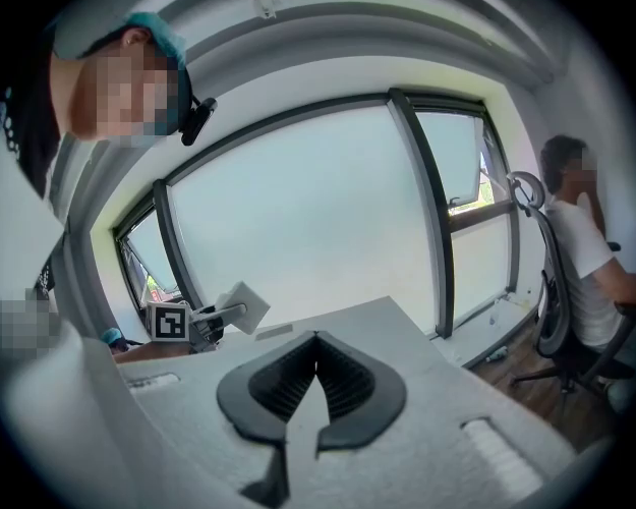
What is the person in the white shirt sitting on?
The person in the white shirt is sitting on a black office chair.
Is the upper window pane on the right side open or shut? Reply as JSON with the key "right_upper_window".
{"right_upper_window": "open"}
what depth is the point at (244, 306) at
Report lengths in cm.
31.0 centimeters
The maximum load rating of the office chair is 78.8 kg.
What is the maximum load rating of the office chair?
78.8 kg
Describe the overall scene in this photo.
This is a wide fisheye view of a room with large frosted windows in dark frames. A black gripper is in the foreground over a pale grey surface, with a square black-and-white marker behind it. One person wearing a blue-green head covering leans in at the upper left, and another in a white shirt is at the right.
